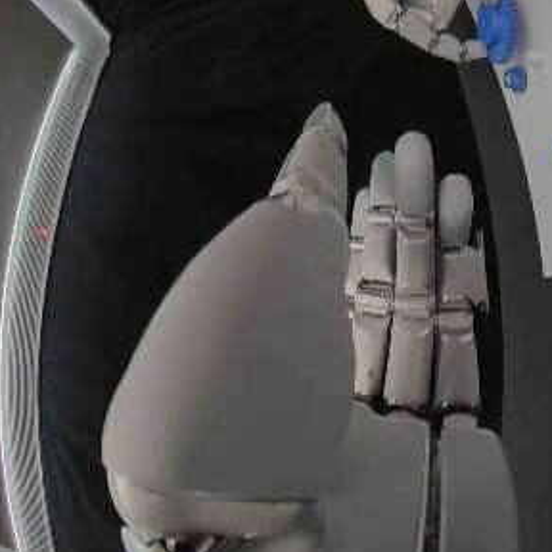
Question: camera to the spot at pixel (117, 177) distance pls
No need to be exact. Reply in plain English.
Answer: The distance between the camera and the spot at pixel (117, 177) comes out to 1.02 meters.

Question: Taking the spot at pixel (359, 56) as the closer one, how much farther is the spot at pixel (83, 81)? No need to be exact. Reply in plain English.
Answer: The distance from the camera to the spot at pixel (83, 81) minus the distance to the spot at pixel (359, 56) comes out to 0.61 meters.

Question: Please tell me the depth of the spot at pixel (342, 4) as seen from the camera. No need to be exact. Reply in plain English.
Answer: The spot at pixel (342, 4) lies at roughly 0.69 meters from the camera.

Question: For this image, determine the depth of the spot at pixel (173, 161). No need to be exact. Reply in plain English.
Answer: The spot at pixel (173, 161) is at a depth of 0.88 meters.

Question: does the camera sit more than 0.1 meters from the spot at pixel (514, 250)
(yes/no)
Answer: Yes

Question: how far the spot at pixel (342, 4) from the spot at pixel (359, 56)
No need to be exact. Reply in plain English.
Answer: Measured in 3D, the distance from the spot at pixel (342, 4) to the spot at pixel (359, 56) is 0.24 meters.

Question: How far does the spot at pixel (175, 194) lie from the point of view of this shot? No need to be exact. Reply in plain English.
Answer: From where the picture was taken, the spot at pixel (175, 194) is about 0.85 meters away.

